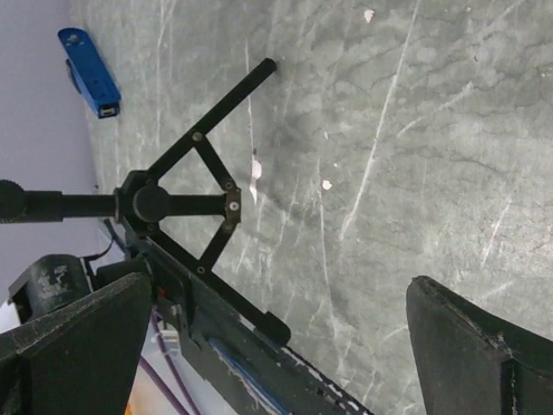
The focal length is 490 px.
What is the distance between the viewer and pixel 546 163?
170 mm

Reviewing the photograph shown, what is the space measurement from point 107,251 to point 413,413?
0.639 metres

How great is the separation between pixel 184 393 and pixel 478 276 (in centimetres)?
48.8

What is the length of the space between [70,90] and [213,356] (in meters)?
0.493

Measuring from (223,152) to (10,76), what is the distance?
491mm

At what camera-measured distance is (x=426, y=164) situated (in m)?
0.216

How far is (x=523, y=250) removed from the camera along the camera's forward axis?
0.184 meters

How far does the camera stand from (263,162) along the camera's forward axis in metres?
0.338

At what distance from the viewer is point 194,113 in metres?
0.419

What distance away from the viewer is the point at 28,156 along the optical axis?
2.448ft

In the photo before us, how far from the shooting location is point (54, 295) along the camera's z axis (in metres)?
0.497

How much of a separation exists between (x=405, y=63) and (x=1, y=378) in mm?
195

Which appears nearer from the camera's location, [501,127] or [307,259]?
[501,127]

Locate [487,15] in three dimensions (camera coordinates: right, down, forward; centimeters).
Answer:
(7.9, -7.2, 17.9)

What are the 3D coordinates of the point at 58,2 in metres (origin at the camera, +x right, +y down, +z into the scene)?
(-0.316, -0.297, 0.722)

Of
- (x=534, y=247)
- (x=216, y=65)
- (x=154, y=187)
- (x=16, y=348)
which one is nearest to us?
(x=16, y=348)

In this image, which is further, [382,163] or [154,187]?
[154,187]

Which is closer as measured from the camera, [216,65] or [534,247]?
[534,247]

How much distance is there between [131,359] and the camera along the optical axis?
0.431ft

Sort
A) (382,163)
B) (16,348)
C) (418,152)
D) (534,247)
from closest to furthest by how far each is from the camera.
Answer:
(16,348), (534,247), (418,152), (382,163)

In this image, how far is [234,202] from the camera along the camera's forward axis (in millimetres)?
309

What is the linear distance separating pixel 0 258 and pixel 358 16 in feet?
2.367

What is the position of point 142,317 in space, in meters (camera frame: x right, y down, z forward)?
(-0.039, 0.032, 0.142)
